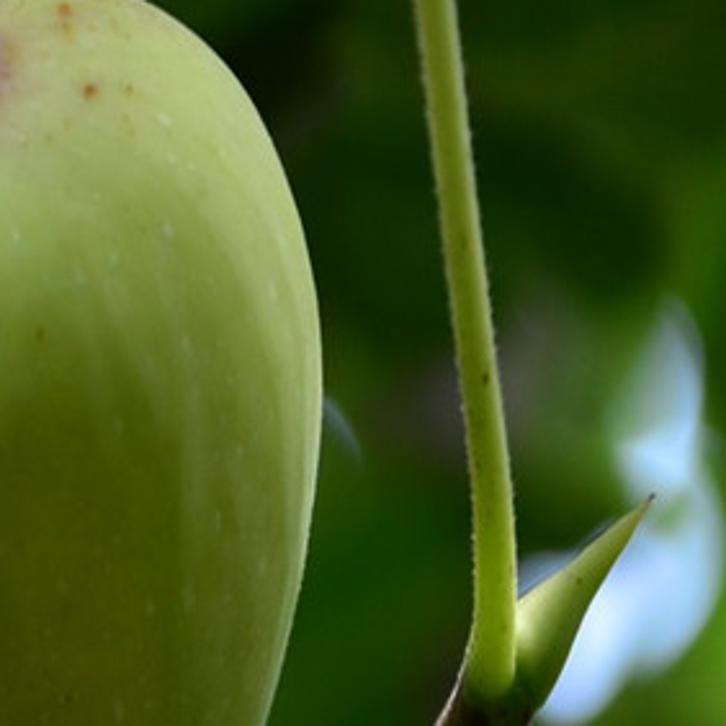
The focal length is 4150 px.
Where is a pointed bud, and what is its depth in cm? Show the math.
Location: (565, 606)
Endpoints: (518, 688), (650, 495)
Span in pixels = sqrt((650 - 518)^2 + (688 - 495)^2) = 234 px
Real span ≈ 1.5 cm
Distance from the camera = focal length * real span / span in pixels = 4150 * 1.5 / 234 = 26.6 cm
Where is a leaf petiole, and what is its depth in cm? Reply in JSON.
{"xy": [467, 281], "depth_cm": 27.1}
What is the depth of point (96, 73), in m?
0.262
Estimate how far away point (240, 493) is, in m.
0.263
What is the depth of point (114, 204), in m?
0.257
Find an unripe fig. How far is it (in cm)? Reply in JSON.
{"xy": [34, 433], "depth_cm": 25.4}
